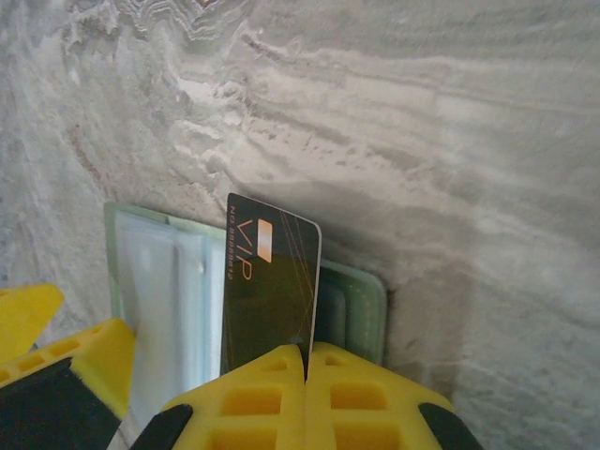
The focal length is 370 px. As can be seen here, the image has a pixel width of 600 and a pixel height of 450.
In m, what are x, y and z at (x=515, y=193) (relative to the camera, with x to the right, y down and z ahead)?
(0.039, -0.006, 0.067)

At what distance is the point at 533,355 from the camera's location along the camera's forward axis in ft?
0.219

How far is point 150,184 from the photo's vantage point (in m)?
0.171

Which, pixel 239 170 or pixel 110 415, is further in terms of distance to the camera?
pixel 110 415

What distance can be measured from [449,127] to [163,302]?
0.134m

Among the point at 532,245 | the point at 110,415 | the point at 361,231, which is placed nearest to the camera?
the point at 532,245

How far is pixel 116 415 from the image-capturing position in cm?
14.6

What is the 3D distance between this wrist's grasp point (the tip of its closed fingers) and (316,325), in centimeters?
1.1

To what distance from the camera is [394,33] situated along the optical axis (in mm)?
81

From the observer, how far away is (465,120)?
0.236 feet

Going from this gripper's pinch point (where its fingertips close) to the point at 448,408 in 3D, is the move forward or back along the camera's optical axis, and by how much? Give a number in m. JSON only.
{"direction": "back", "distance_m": 0.031}

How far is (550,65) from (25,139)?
42.8 centimetres

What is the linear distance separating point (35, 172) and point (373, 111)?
0.361m

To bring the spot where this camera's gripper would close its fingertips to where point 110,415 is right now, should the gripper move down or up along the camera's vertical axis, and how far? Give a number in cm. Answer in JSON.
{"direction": "down", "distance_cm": 4.0}

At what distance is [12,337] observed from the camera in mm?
216

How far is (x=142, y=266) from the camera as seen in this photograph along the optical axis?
16.9 cm

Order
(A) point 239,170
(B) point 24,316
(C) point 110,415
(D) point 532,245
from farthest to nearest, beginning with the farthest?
1. (B) point 24,316
2. (C) point 110,415
3. (A) point 239,170
4. (D) point 532,245

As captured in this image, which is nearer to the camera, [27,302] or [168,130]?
[168,130]

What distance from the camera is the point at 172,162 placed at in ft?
0.507

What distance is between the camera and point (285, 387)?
0.070 metres

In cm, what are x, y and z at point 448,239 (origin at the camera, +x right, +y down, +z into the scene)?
(3.1, 0.3, 7.6)

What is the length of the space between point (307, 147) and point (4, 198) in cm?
52.9

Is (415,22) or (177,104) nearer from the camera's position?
(415,22)

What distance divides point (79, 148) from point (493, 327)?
10.26 inches

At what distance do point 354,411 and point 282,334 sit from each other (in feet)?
0.125

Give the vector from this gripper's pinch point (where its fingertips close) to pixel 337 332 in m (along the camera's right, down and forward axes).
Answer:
(0.008, -0.008, 0.002)

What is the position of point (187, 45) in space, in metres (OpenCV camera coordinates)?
(-0.044, -0.069, 0.140)
